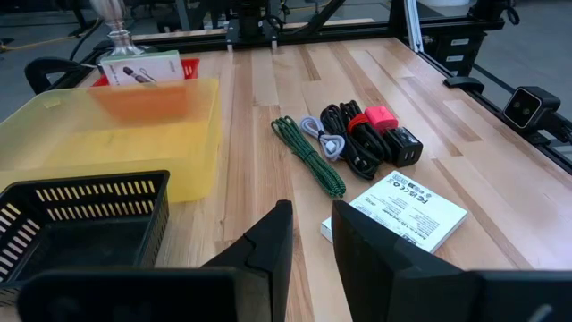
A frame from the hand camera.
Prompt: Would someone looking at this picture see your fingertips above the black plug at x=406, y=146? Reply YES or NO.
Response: NO

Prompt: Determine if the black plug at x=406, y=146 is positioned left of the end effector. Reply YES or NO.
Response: NO

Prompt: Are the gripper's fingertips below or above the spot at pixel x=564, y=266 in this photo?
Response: above

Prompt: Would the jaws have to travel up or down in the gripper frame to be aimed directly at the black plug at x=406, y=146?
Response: down

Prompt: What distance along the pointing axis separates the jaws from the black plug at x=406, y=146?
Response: 226 millimeters

